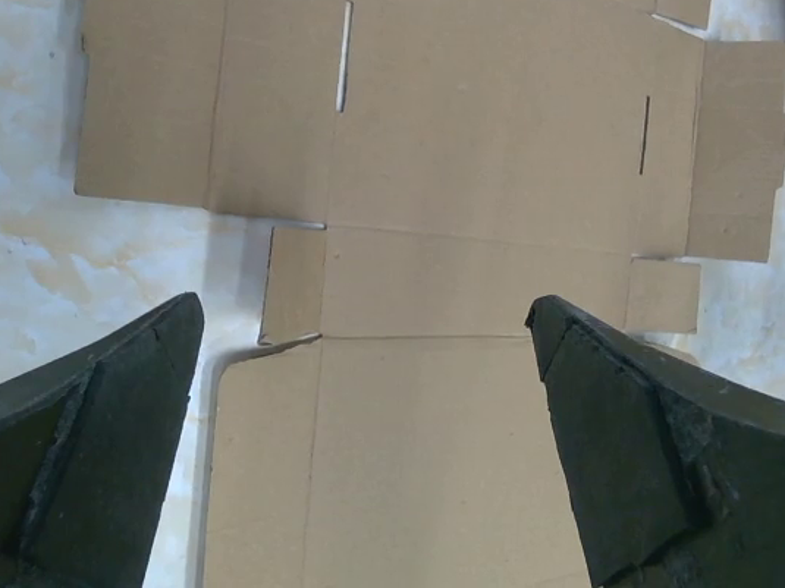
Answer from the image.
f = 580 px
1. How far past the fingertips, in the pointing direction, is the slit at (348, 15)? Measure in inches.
8.2 in from the fingertips.
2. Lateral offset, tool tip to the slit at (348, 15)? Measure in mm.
Something like 15 mm left.
